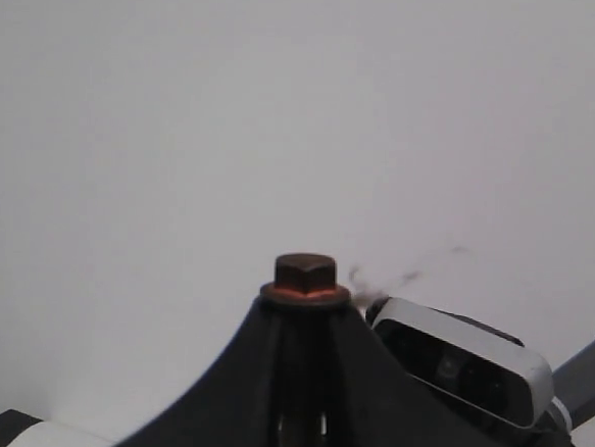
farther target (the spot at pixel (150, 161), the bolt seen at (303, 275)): The spot at pixel (150, 161).
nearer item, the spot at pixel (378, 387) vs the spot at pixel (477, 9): The spot at pixel (378, 387).
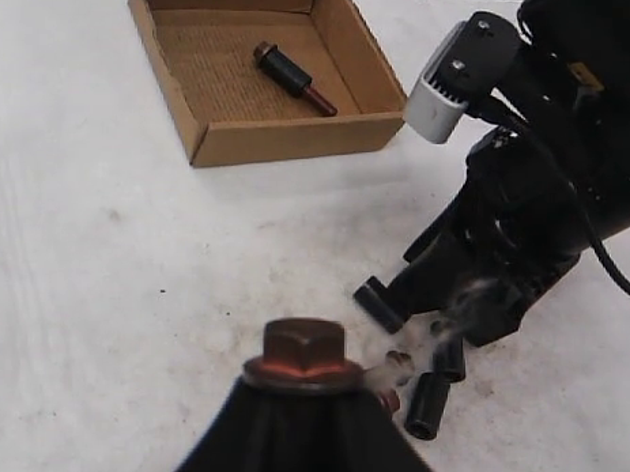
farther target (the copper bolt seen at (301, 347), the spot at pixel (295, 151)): The spot at pixel (295, 151).
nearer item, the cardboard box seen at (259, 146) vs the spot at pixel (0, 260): The spot at pixel (0, 260).
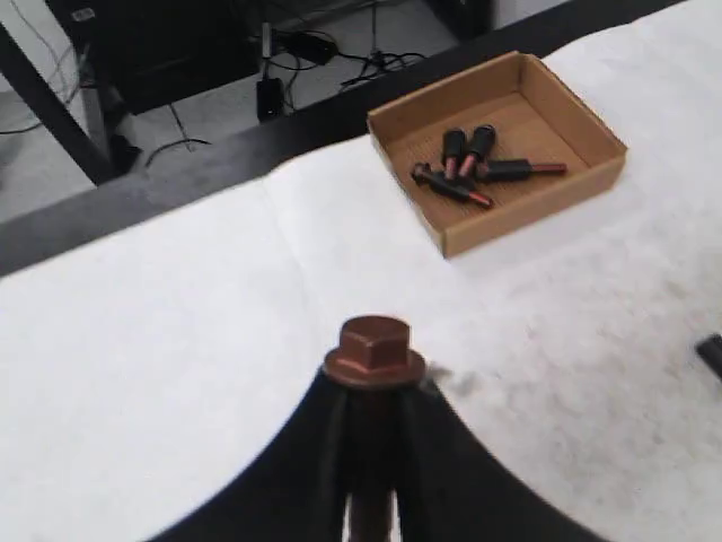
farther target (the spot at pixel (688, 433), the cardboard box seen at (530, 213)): The cardboard box seen at (530, 213).
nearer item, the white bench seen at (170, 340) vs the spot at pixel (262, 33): The white bench seen at (170, 340).
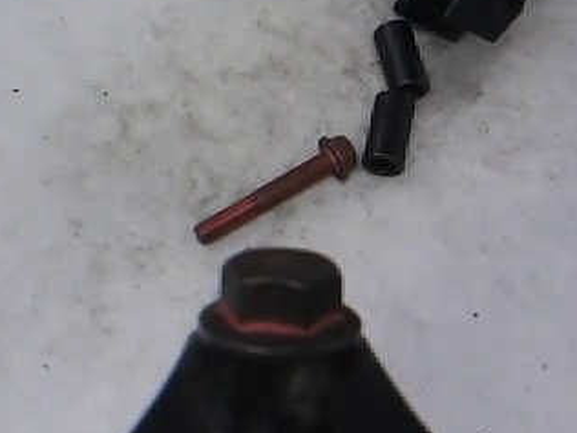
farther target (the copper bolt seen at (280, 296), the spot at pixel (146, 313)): The spot at pixel (146, 313).
